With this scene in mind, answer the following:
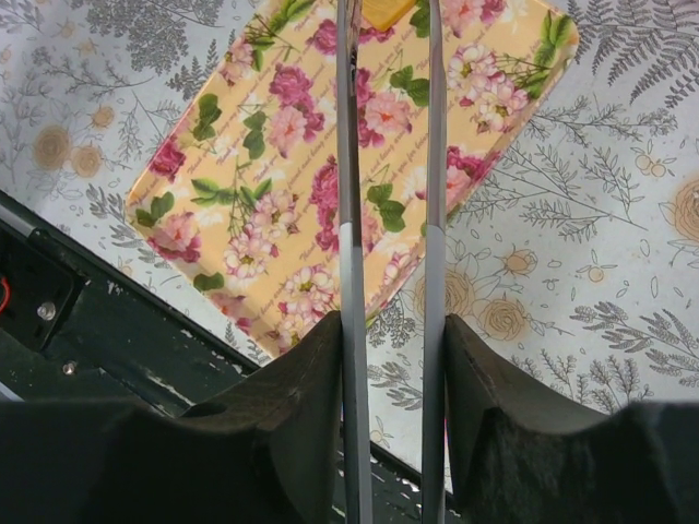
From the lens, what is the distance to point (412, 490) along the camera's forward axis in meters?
0.302

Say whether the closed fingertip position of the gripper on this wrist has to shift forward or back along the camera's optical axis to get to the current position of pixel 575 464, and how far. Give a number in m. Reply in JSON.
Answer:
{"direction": "back", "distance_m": 0.107}

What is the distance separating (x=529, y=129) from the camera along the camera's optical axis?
0.304 m

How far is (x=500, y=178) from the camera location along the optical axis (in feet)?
1.005

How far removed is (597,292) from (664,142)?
0.337ft

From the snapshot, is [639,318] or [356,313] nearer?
[356,313]

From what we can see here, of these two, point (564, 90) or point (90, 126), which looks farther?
point (90, 126)

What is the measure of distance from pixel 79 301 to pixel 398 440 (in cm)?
27.9

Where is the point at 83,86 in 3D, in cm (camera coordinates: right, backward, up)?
(-22.4, -42.4, 14.9)

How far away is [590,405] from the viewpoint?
0.903 feet

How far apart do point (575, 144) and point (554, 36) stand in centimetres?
7.4

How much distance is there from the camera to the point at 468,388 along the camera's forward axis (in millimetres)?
90

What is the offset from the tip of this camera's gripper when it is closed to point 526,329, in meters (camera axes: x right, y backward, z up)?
(0.099, -0.143, -0.023)

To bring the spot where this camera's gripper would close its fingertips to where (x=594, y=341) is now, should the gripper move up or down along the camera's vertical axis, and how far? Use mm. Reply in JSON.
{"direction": "down", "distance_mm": 29}

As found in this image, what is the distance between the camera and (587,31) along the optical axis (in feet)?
0.977

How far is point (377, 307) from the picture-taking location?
318 millimetres

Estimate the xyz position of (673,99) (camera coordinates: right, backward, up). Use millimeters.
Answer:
(204, -277, 102)

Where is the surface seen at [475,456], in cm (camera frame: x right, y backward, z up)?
(2.1, -7.8, -3.3)

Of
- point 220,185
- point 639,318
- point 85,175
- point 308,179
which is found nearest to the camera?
point 639,318

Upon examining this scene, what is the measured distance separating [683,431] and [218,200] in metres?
0.362

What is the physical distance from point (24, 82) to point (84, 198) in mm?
130

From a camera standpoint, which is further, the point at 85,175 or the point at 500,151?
the point at 85,175

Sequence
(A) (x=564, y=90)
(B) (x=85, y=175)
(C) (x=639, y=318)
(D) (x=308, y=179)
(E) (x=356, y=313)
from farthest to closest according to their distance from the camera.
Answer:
1. (B) (x=85, y=175)
2. (D) (x=308, y=179)
3. (A) (x=564, y=90)
4. (C) (x=639, y=318)
5. (E) (x=356, y=313)

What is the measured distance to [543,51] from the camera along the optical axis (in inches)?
11.89

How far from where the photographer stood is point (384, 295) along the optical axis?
0.318m

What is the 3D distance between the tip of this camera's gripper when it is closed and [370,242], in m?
0.180

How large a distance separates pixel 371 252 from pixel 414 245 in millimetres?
30
